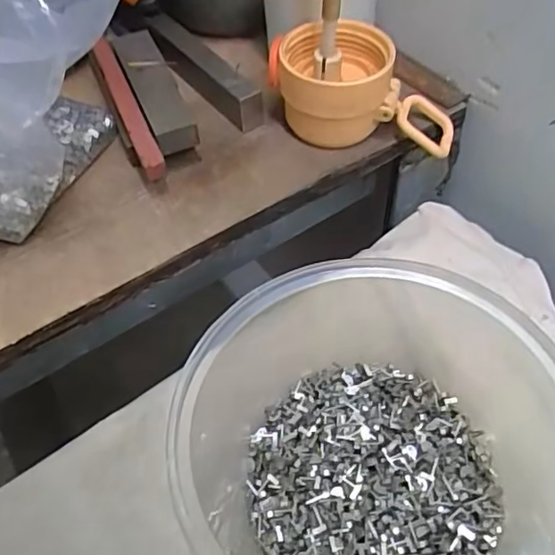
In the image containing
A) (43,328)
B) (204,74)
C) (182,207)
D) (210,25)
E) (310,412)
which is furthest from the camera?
(210,25)

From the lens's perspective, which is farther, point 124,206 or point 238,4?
point 238,4

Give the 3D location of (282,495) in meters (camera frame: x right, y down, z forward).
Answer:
(0.002, 0.092, 0.247)

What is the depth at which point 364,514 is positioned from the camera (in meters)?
0.232

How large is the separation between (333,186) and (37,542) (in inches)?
9.22

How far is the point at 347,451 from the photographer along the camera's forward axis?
0.242m

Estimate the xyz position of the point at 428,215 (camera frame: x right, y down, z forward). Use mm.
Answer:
(91, -37, 353)

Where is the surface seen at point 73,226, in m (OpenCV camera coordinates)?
(-0.113, -0.028, 0.325)

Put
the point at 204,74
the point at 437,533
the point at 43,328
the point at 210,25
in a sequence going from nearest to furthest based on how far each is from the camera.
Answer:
1. the point at 437,533
2. the point at 43,328
3. the point at 204,74
4. the point at 210,25

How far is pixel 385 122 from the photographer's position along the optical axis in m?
0.342

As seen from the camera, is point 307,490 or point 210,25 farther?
point 210,25

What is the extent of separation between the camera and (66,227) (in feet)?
1.068

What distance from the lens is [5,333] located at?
283mm

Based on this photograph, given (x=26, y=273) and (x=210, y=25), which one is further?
(x=210, y=25)

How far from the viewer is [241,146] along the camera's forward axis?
14.05 inches

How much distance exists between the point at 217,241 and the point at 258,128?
8.8 centimetres

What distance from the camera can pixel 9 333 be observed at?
0.283 m

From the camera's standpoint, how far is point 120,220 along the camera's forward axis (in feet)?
1.067

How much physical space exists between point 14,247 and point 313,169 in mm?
170

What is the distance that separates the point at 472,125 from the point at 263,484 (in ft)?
0.845

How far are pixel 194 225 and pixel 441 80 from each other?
18.7 cm

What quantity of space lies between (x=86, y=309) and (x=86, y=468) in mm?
77

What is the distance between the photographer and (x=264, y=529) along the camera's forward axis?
246 mm
